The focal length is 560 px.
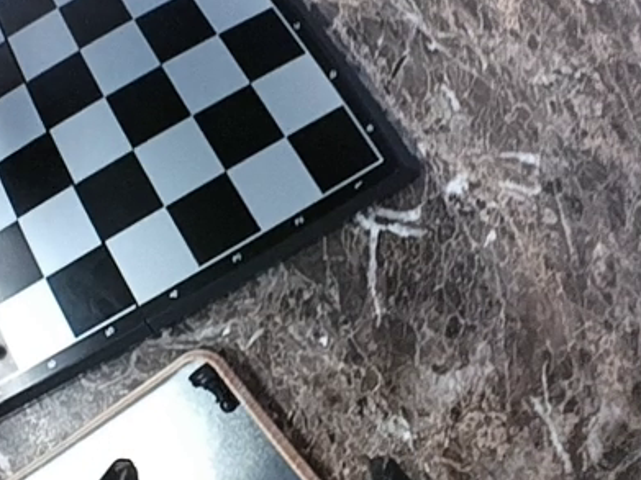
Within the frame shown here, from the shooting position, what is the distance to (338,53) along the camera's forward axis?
0.263 metres

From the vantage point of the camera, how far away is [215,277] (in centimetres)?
24.0

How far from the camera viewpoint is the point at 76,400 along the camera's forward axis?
241 mm

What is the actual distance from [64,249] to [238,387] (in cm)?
9.9

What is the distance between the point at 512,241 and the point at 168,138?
0.574 feet

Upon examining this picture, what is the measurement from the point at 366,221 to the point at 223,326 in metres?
0.083

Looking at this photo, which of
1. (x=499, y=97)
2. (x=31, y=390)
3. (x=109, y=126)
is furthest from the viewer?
(x=499, y=97)

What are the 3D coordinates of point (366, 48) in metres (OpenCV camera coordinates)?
(0.025, -0.100, 0.283)

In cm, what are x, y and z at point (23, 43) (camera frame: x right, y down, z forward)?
(-15.2, -10.1, 24.9)

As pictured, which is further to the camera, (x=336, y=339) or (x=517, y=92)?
(x=517, y=92)

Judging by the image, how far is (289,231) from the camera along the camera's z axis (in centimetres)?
24.7

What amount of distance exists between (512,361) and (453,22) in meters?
0.182

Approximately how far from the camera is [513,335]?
26.5 cm

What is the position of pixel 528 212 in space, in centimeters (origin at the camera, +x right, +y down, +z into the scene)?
(10.7, -1.3, 27.7)

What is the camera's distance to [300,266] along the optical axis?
26.1cm

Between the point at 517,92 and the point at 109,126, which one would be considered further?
the point at 517,92

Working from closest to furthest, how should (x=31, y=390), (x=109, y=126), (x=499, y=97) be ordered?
1. (x=31, y=390)
2. (x=109, y=126)
3. (x=499, y=97)

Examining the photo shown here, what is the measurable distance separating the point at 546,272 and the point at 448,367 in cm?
7.0

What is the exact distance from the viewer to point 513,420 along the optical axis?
259mm

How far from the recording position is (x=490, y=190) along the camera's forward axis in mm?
276

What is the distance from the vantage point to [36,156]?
24.0cm

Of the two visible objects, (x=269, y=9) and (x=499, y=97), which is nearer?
(x=269, y=9)

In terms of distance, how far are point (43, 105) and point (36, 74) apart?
1.9 cm
